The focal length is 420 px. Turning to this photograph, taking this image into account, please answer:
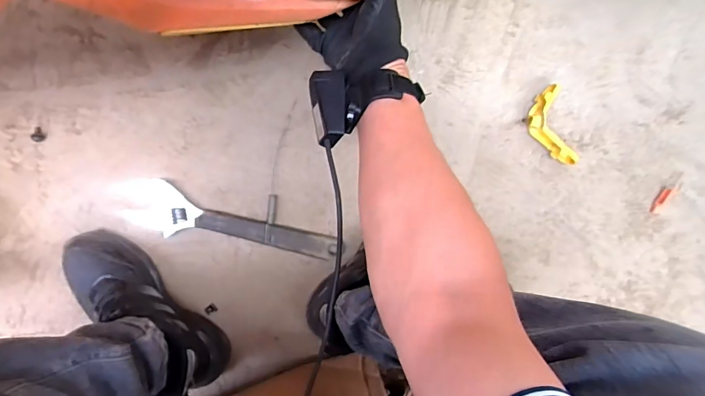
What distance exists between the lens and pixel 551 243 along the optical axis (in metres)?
0.655

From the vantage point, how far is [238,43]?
0.585 m

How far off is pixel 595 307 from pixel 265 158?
440 mm

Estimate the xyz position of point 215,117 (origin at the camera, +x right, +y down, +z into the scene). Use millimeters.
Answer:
(-193, -113, 590)

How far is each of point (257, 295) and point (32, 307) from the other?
31.0 centimetres

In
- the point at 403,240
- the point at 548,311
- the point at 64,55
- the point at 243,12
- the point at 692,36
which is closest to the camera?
the point at 403,240

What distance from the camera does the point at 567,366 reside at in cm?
26.9

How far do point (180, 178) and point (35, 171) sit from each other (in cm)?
19.2

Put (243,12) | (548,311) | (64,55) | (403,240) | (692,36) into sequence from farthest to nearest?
(692,36)
(64,55)
(243,12)
(548,311)
(403,240)

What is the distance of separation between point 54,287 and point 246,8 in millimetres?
484

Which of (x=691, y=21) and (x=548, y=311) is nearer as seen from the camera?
(x=548, y=311)

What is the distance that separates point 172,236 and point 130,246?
0.055 m

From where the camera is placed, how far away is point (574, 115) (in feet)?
2.095

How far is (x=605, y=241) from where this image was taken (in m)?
0.666

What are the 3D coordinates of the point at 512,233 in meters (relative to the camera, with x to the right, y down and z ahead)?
(0.248, 0.056, 0.651)

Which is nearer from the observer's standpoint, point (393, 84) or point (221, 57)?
point (393, 84)

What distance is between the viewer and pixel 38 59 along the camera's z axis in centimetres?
55.9

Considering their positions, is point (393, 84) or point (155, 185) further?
point (155, 185)

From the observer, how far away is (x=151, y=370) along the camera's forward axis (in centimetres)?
47.2

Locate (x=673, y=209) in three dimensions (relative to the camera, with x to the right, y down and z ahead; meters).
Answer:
(0.520, 0.019, 0.681)

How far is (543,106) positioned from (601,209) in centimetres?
19.3

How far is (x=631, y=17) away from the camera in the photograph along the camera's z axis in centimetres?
62.8

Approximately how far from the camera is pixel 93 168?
57.6cm
